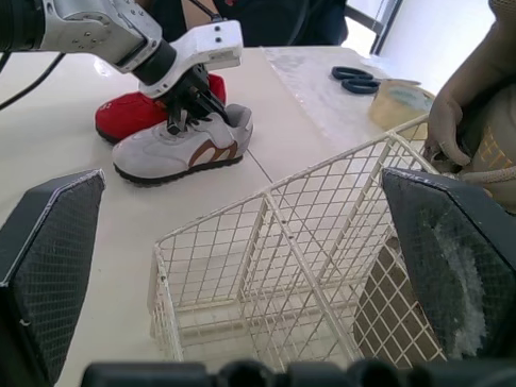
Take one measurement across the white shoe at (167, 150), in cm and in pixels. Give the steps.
Physical size ≈ 16.7 cm
Endpoints: (115, 165), (252, 128)
Size in pixels = √((252 − 115)² + (165 − 128)²) = 142 px
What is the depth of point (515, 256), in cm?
6.0
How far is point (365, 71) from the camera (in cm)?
79.7
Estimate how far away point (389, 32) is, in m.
1.032
